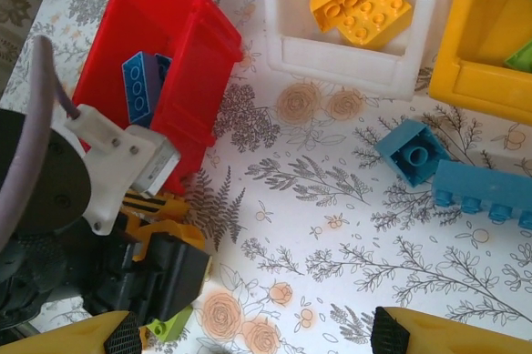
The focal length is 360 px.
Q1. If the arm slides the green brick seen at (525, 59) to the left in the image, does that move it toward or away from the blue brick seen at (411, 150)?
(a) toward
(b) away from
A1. a

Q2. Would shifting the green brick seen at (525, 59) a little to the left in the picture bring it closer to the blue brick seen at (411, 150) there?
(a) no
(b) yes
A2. b

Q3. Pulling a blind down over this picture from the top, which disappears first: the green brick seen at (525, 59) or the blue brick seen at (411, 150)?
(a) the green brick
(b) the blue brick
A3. a

